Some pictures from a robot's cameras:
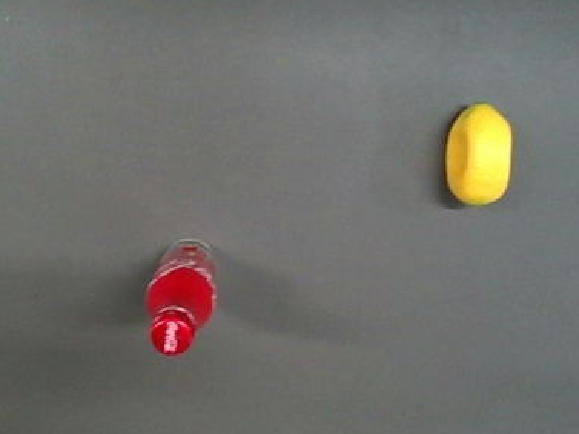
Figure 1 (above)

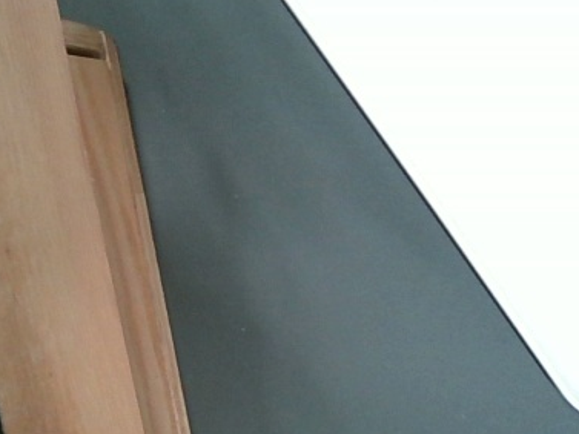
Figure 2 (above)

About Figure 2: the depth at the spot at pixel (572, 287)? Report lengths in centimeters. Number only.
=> 33
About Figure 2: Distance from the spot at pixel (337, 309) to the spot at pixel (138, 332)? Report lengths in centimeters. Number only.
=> 12
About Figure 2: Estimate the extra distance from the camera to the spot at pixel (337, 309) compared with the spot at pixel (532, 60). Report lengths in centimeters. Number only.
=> 5
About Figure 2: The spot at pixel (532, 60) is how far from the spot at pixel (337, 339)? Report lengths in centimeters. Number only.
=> 19
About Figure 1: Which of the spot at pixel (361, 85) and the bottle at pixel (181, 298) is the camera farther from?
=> spot at pixel (361, 85)
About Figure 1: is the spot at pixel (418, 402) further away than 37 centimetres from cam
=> yes
